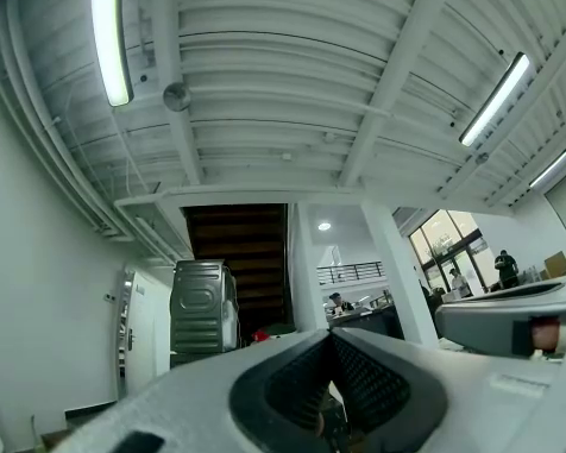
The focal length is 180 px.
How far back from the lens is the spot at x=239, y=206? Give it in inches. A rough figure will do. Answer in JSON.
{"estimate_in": 89}
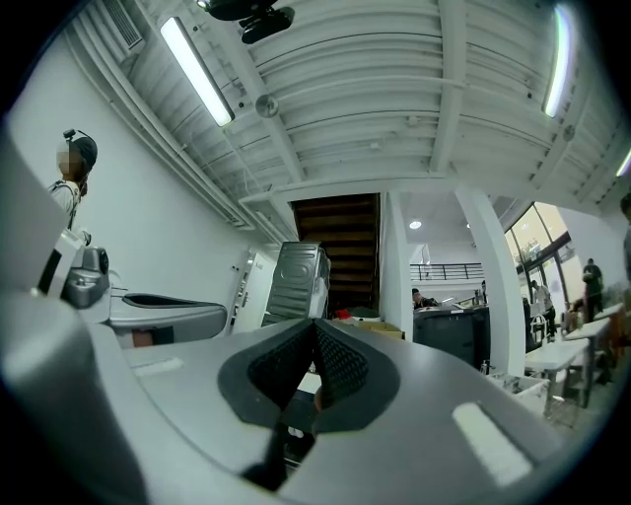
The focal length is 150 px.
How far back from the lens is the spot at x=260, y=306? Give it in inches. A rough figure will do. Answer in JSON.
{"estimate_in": 125}
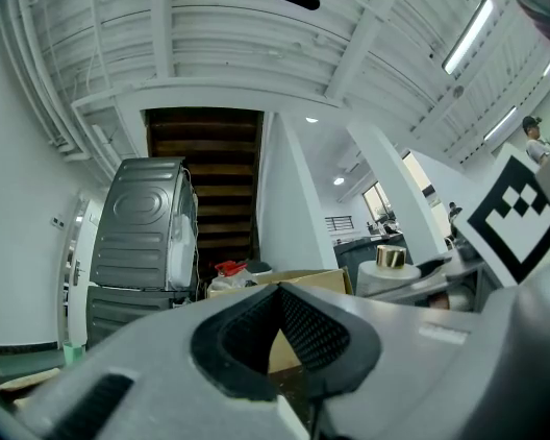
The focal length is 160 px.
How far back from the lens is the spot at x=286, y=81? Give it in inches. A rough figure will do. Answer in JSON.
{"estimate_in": 49}
